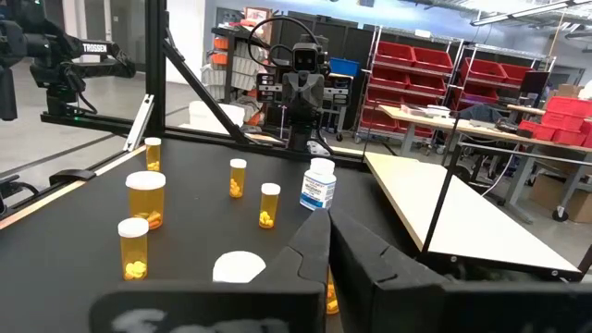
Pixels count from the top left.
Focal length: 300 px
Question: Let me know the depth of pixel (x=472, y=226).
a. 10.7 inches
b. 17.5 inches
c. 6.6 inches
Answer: b.

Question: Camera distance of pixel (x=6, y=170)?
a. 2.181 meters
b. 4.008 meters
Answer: a.

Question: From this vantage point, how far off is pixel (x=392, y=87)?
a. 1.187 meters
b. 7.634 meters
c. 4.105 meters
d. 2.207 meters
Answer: c.

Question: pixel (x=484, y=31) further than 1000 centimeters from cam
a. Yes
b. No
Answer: b.

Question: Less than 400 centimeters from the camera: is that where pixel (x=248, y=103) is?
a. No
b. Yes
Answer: b.

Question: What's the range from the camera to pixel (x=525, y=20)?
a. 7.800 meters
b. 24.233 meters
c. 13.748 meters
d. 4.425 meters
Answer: d.

